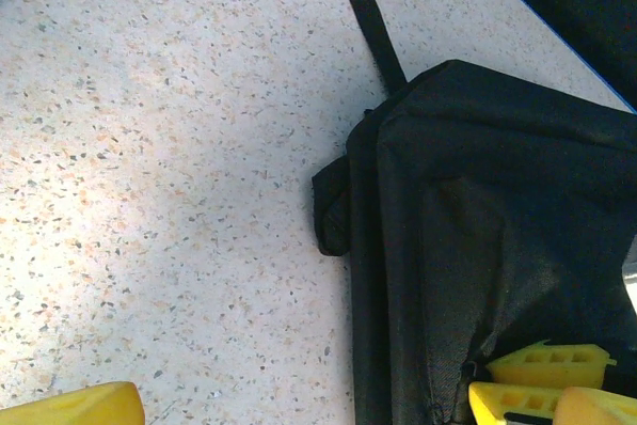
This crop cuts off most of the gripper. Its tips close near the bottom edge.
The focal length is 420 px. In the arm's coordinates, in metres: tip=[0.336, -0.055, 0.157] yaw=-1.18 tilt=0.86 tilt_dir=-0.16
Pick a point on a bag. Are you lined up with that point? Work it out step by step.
Bag: at (489, 197)
Spot straight below the gripper: (202, 374)
Offset right in the image ≈ 0.126 m
Offset up in the image ≈ 0.095 m
Image right, in the arm's axes = (cos(yaw), sin(yaw)) = (cos(-1.18), sin(-1.18)) = (0.381, -0.925)
Image up, in the arm's axes = (-sin(yaw), cos(yaw)) = (0.925, 0.381)
Move = offset right · image right + offset up · image up = 0.126 · (0.381, -0.925) + 0.095 · (0.925, 0.381) = (0.136, -0.080) m
Target = tip + move = (0.336, -0.055) + (0.136, -0.080) = (0.472, -0.135) m
Distance to move = √(0.136² + (-0.080)²) = 0.158 m
Lined up (within 0.02 m)? 0.158 ≥ 0.02, so no
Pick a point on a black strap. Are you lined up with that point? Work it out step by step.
Black strap: at (368, 27)
Spot straight below the gripper: (202, 374)
Offset right in the image ≈ 0.101 m
Offset up in the image ≈ 0.253 m
Image right, in the arm's axes = (cos(yaw), sin(yaw)) = (cos(-1.18), sin(-1.18)) = (0.381, -0.925)
Image up, in the arm's axes = (-sin(yaw), cos(yaw)) = (0.925, 0.381)
Move = offset right · image right + offset up · image up = 0.101 · (0.381, -0.925) + 0.253 · (0.925, 0.381) = (0.273, 0.003) m
Target = tip + move = (0.336, -0.055) + (0.273, 0.003) = (0.609, -0.052) m
Distance to move = √(0.273² + 0.003²) = 0.273 m
Lined up (within 0.02 m)? 0.273 ≥ 0.02, so no
